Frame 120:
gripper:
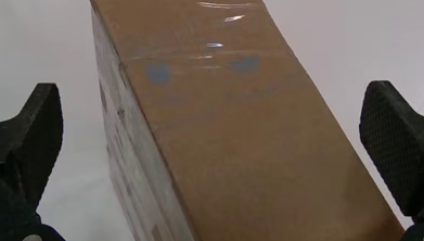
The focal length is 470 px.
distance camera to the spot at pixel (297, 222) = 5.3 inches
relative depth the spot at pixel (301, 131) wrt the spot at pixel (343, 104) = -10.2 inches
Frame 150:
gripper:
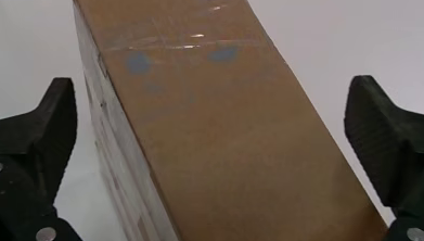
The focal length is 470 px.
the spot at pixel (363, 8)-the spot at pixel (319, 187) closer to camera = The spot at pixel (319, 187)
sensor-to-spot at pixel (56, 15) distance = 15.7 inches
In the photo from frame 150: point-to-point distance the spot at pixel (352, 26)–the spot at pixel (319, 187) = 12.8 inches
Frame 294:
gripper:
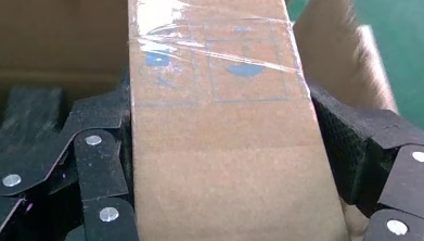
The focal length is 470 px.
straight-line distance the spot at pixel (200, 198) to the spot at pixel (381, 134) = 1.9 inches
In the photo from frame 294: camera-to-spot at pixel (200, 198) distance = 4.6 inches
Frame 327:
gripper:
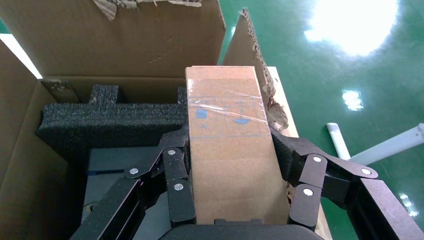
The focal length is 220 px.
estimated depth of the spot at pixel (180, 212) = 3.1 inches
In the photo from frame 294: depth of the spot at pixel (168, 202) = 4.6 inches
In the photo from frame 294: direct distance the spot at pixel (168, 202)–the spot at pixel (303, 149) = 1.5 inches
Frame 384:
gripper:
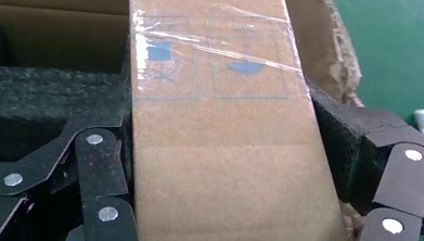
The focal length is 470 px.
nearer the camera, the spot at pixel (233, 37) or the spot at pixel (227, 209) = The spot at pixel (227, 209)
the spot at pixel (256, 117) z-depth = 5.1 inches
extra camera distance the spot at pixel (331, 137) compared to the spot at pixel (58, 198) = 1.0 inches
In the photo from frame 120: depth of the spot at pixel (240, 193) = 5.3 inches
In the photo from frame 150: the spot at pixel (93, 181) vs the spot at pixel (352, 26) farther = The spot at pixel (352, 26)
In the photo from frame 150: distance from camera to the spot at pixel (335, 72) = 16.2 inches
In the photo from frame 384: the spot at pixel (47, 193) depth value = 4.1 inches
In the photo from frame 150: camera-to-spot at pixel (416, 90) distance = 16.2 inches
